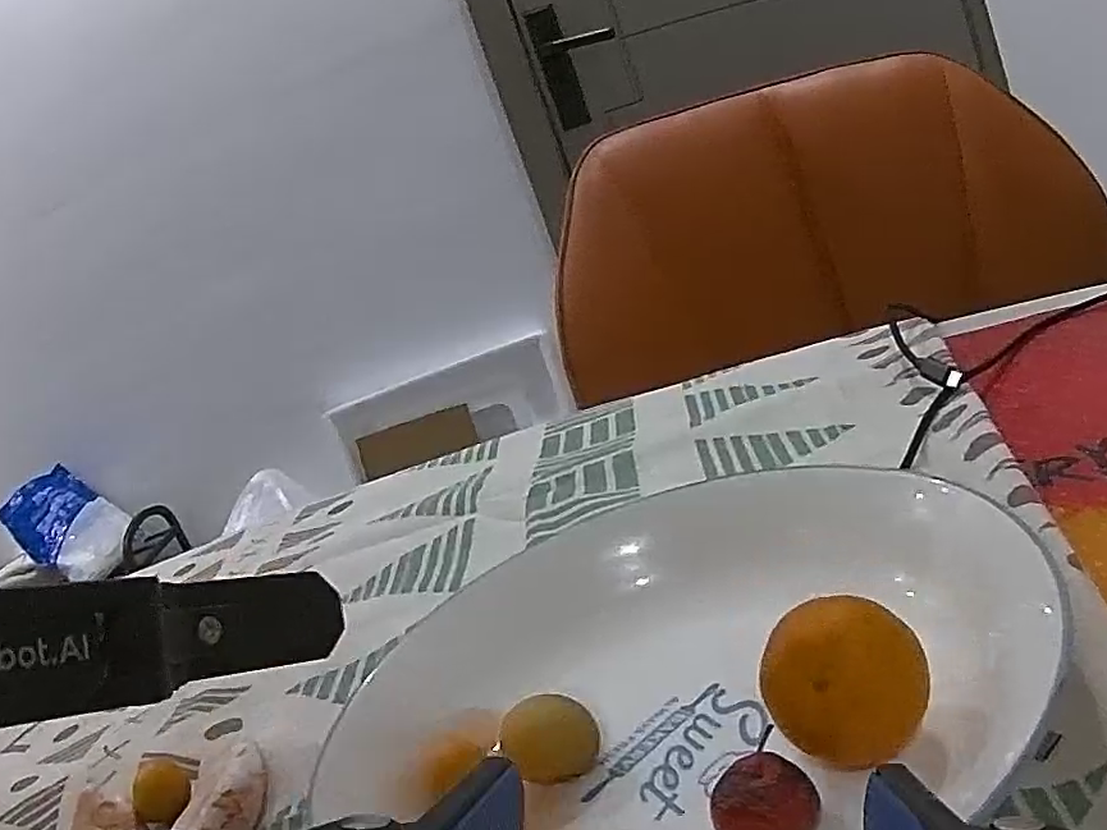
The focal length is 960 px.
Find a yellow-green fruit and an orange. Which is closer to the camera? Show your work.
Yellow-green fruit: pixel (550, 737), depth ≈ 26.3 cm
Orange: pixel (842, 668), depth ≈ 22.2 cm
Compare the depths: 22.2 < 26.3
Closer: orange
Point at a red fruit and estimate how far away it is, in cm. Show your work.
Pixel: (764, 801)
Edges: (710, 803), (819, 803)
Size in the image = 819 − 710 = 109 px
Real size ≈ 2.5 cm
Distance = focal length × real size ÷ size in the image = 960 × 2.5 ÷ 109 = 22.0 cm
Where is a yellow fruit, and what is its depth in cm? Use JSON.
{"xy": [160, 794], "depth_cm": 31.6}
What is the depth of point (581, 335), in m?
0.727
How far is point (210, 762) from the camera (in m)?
0.324
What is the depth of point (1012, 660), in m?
0.216
